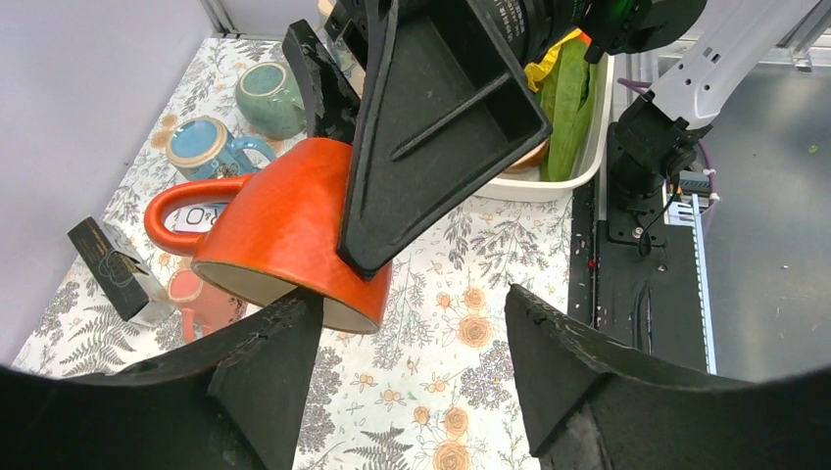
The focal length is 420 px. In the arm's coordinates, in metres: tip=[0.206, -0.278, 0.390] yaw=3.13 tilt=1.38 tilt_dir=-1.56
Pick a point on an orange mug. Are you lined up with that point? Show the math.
Orange mug: pixel (267, 250)
Going straight down, the gripper lands at: (411, 292)
Offset right in the picture ≈ -0.034 m
Offset up in the picture ≈ -0.003 m
Picture right, in the arm's axes = (cos(yaw), sin(yaw)) = (cos(3.13), sin(3.13)) = (-1.000, 0.012)
Picture up, in the arm's axes = (-sin(yaw), cos(yaw)) = (-0.012, -1.000)
Move = offset right × picture right + offset up × picture up = -0.034 × (-1.000, 0.012) + (-0.003) × (-0.012, -1.000) = (0.034, 0.003) m
New position = tip + move = (0.206, -0.278) + (0.034, 0.003) = (0.240, -0.275) m
Distance to move = √(0.034² + 0.003²) = 0.034 m
Lined up (within 0.02 m)? 0.034 ≥ 0.02, so no
